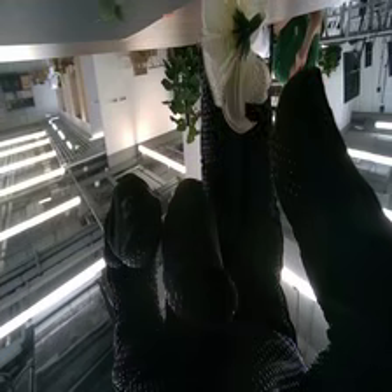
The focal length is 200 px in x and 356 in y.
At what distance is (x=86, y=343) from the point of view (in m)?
2.58

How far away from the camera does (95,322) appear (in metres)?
2.75

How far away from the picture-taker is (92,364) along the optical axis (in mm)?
2437
